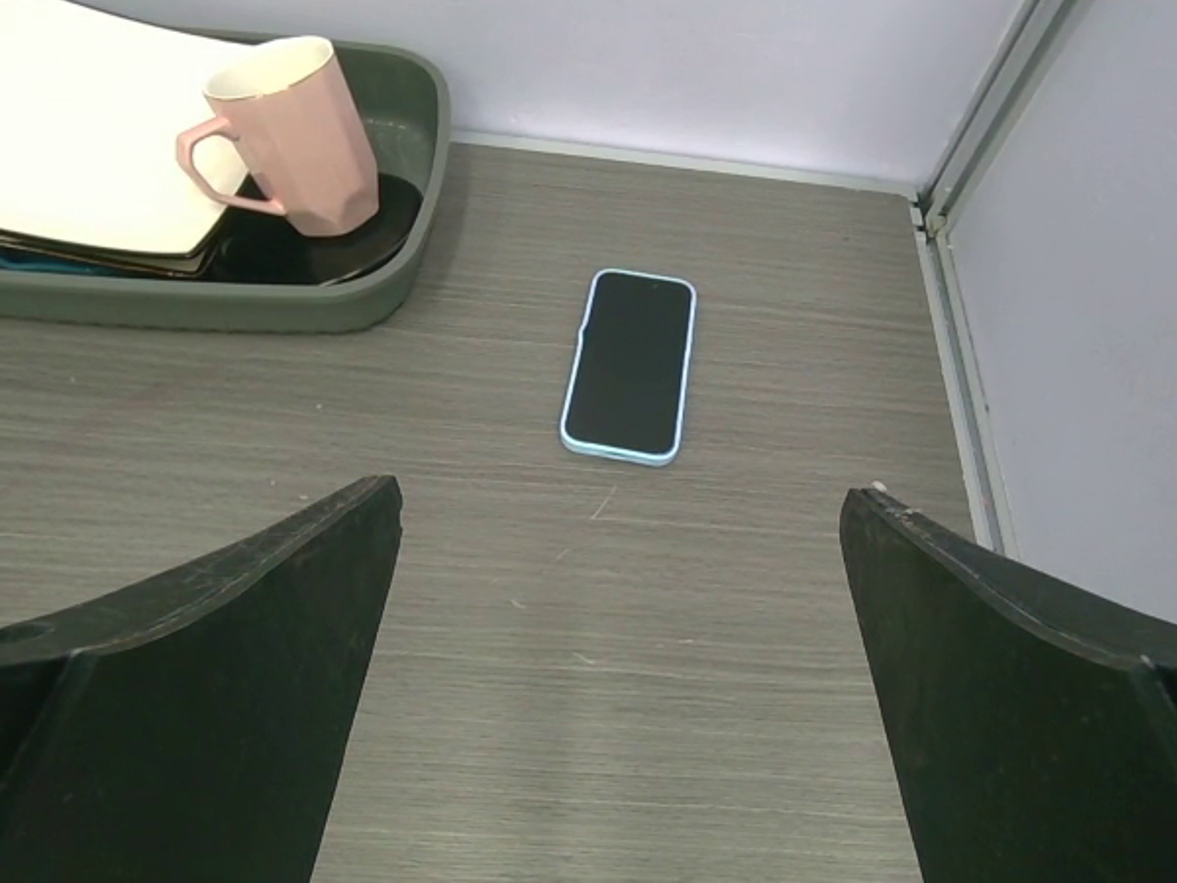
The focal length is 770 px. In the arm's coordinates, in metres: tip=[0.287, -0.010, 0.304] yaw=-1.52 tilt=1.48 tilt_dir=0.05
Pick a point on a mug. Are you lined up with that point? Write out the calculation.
Mug: at (281, 103)
Where the gripper would land if lowered vertically: (570, 771)
Gap right in the picture: about -0.194 m
Gap up in the picture: about 0.337 m
Picture right, in the arm's axes = (cos(yaw), sin(yaw)) = (cos(-1.52), sin(-1.52)) = (0.051, -0.999)
Picture up, in the arm's axes = (-sin(yaw), cos(yaw)) = (0.999, 0.051)
Move = gap right * picture right + gap up * picture up = -0.194 * (0.051, -0.999) + 0.337 * (0.999, 0.051) = (0.327, 0.211) m
Target = tip + move = (0.287, -0.010) + (0.327, 0.211) = (0.614, 0.201) m
Distance to move = sqrt(0.327^2 + 0.211^2) = 0.389 m
Lined up (within 0.02 m)? 0.389 >= 0.02, so no
